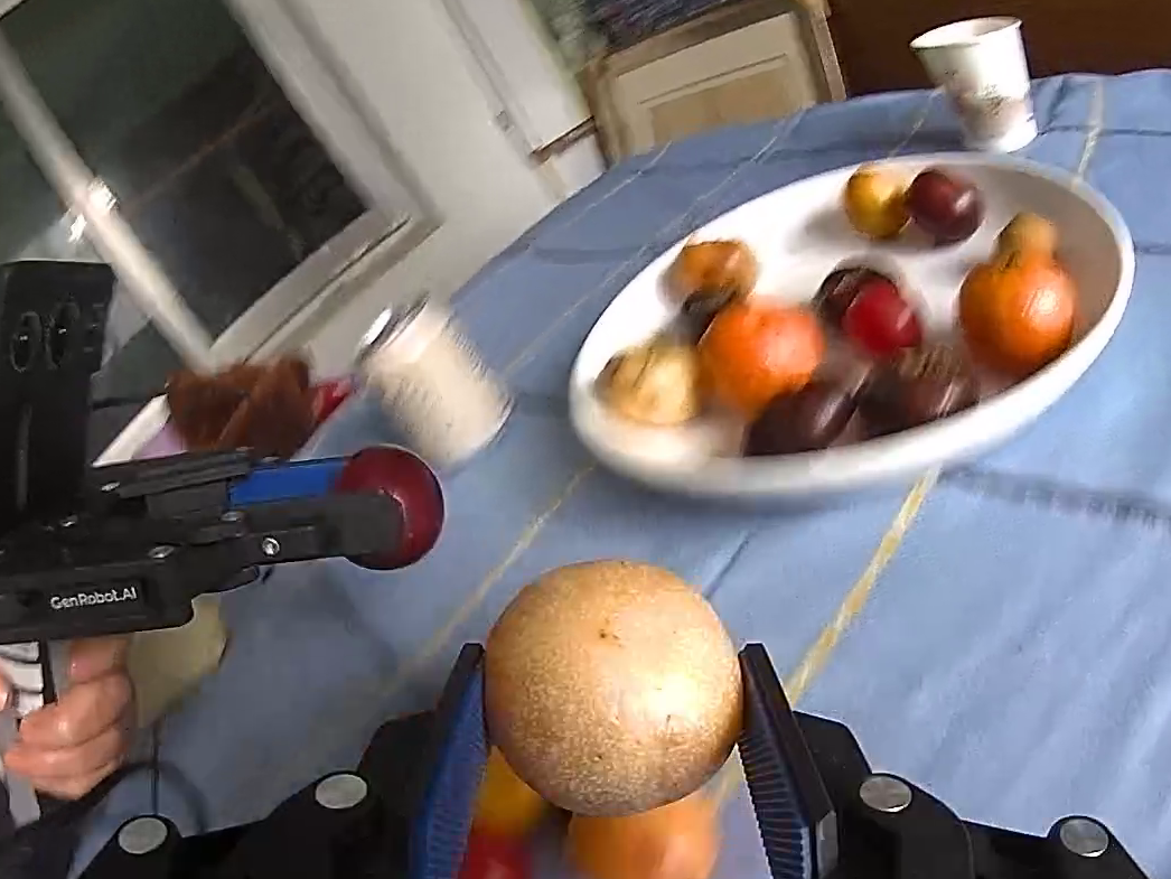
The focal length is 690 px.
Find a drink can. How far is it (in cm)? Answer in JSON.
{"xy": [434, 384], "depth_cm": 36.8}
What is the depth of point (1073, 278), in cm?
22.9
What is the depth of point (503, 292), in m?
0.59
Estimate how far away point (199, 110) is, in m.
1.13
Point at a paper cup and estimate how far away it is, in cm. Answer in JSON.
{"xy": [976, 61], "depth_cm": 33.0}
